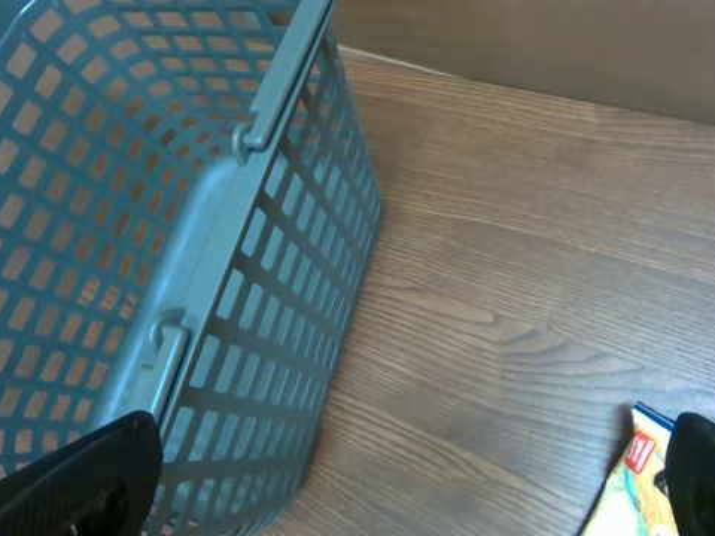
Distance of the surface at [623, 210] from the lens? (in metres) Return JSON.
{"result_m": 0.440}
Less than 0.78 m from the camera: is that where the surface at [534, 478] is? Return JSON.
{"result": true}
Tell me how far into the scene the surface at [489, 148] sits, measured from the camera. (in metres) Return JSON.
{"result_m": 0.513}
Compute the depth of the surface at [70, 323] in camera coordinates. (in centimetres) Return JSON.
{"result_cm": 46.8}
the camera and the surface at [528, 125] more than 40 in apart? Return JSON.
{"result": false}
